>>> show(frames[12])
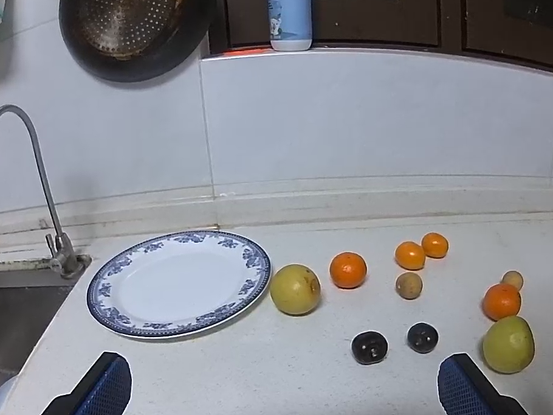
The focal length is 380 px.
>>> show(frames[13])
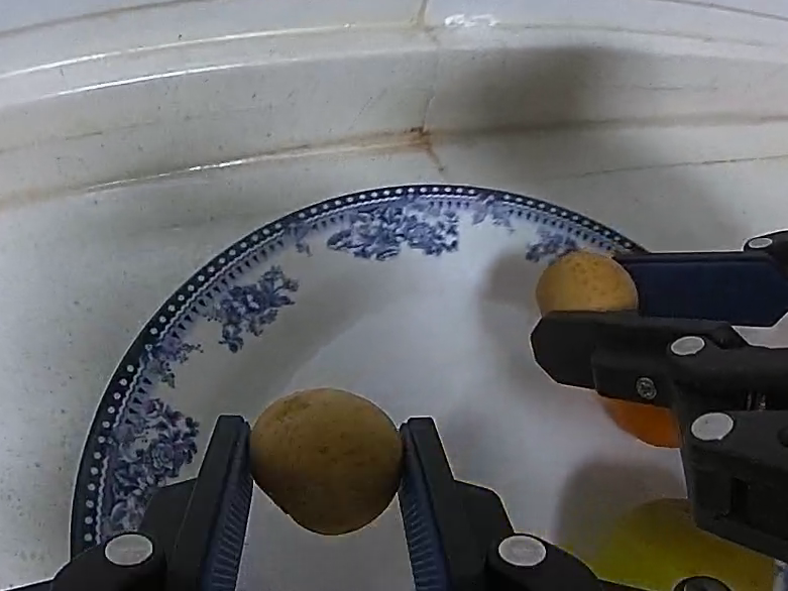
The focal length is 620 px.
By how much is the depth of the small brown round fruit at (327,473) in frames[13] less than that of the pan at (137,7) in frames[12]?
26.5cm
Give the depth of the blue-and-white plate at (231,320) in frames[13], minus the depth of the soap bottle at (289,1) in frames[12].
-24.2cm
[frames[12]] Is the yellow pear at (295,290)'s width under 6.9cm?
yes
